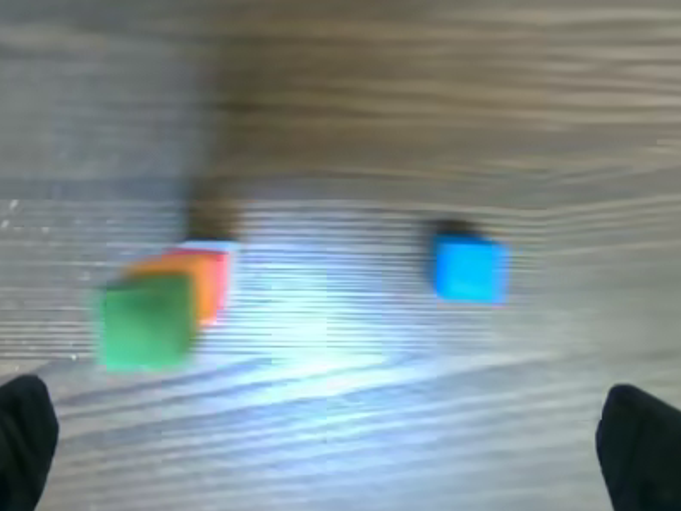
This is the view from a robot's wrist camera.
Which side edge of the image is the blue cube at pixel x=470, y=269 not nearer to than the green cube at pixel x=147, y=324, right or left?
Answer: left
Suppose a robot labels objects in order along a horizontal pass, and the green cube at pixel x=147, y=324 gets a later label than the blue cube at pixel x=470, y=269. Did it start at the left or right?
Answer: right
